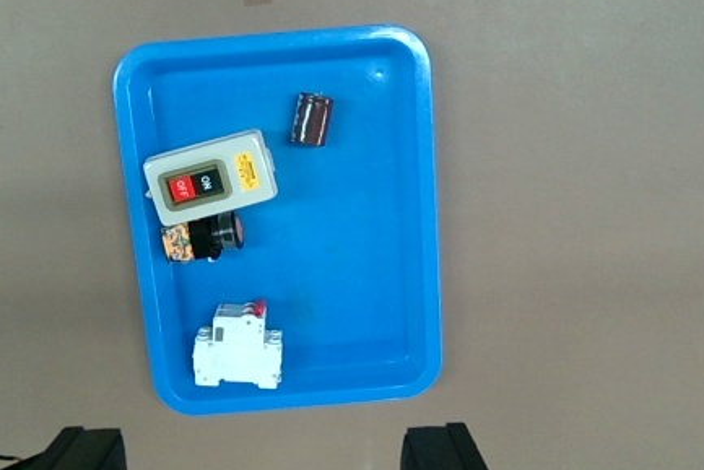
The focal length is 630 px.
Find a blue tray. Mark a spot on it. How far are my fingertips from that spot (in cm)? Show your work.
Where the fingertips would meet: at (264, 460), depth ≈ 16.4 cm
Blue tray: at (340, 256), depth ≈ 58.0 cm
Ahead = object depth - fingertip depth = 58.0 - 16.4 = 41.6 cm
Right of the fingertips ≈ 4.4 cm
Down from the fingertips ≈ -3.1 cm
Straight-line distance = sqrt(ahead^2 + right^2 + down^2) = sqrt(41.6^2 + 4.4^2 + (-3.1)^2) = 41.9 cm
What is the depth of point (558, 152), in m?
0.563
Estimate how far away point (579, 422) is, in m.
0.621
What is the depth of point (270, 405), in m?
0.576
